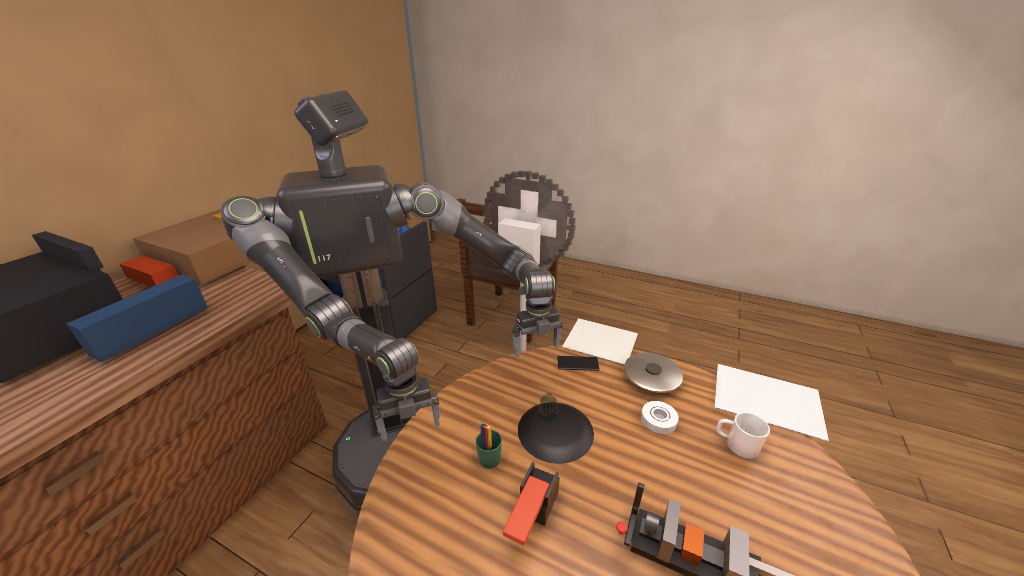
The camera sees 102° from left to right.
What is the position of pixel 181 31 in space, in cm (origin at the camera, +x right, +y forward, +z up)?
(-150.1, 189.5, 116.5)

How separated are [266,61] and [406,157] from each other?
1295 mm

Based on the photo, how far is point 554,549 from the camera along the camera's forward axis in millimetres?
949

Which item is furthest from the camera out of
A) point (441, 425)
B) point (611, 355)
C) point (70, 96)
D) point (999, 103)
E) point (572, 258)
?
point (572, 258)

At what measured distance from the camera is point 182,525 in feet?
5.205

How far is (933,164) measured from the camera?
247.2cm

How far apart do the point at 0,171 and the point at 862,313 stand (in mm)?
4663

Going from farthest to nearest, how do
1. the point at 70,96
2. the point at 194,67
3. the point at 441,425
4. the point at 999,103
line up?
the point at 999,103 → the point at 194,67 → the point at 70,96 → the point at 441,425

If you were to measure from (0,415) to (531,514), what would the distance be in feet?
4.961

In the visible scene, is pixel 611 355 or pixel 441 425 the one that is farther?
pixel 611 355

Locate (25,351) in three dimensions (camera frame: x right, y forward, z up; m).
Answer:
(-1.517, 1.300, -0.198)

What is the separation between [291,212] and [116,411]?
0.926m

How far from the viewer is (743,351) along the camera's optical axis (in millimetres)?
2684

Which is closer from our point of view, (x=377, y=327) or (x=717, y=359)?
(x=377, y=327)

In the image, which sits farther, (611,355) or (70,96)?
(70,96)

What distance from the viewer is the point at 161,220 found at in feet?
6.508

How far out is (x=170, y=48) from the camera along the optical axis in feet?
6.141

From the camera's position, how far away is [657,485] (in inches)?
42.62

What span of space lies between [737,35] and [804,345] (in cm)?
201.3

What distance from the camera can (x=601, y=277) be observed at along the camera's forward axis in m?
3.517

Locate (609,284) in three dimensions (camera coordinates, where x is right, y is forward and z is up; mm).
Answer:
(799, 3417, 29)

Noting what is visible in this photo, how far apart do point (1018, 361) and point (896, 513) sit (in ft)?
5.857

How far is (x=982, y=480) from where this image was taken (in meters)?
1.900
